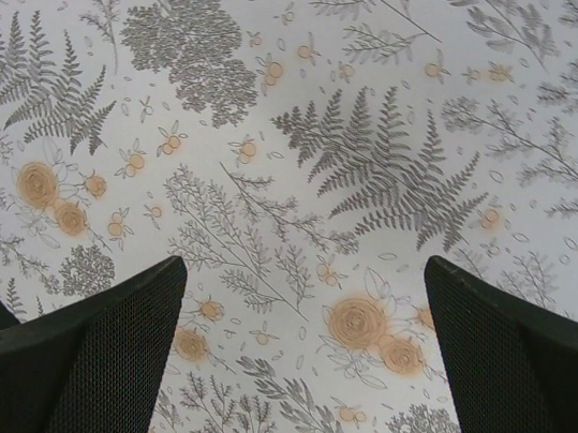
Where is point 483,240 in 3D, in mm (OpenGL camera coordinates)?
(134, -17, -285)

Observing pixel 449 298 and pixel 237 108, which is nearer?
pixel 449 298

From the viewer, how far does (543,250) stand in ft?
0.91

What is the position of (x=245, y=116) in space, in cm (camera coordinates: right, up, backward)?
(-3.2, 7.4, -31.0)

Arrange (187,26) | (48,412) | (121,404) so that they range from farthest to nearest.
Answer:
(187,26)
(121,404)
(48,412)

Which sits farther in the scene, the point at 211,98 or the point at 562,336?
the point at 211,98

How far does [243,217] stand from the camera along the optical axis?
1.065 ft

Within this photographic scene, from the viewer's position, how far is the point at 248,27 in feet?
0.98

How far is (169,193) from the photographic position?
336 millimetres

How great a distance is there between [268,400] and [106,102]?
0.895 ft

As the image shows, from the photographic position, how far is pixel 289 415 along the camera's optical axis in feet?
1.13

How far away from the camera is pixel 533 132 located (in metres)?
0.27

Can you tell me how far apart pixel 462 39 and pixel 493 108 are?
5.0 centimetres

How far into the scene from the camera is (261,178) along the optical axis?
31.6 centimetres

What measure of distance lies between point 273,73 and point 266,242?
0.409 ft

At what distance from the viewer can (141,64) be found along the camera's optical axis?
1.062ft

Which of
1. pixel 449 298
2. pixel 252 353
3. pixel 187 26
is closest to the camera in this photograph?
pixel 449 298

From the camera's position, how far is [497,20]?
0.852 feet

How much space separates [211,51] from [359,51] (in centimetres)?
10.8

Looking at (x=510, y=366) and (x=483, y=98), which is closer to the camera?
(x=510, y=366)

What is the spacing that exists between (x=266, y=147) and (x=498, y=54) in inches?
6.61

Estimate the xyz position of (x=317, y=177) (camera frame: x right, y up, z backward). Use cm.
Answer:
(2.1, 2.8, -30.5)

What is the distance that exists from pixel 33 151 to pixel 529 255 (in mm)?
396
